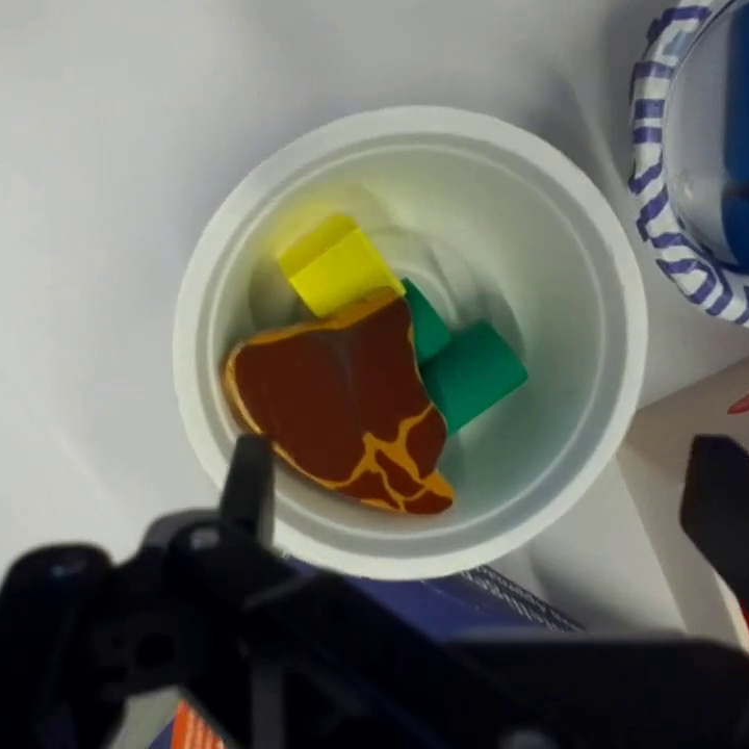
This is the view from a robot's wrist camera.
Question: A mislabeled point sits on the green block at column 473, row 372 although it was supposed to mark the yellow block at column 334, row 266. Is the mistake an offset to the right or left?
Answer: Right

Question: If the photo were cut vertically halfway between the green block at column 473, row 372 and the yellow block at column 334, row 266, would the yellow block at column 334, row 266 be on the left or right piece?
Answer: Left

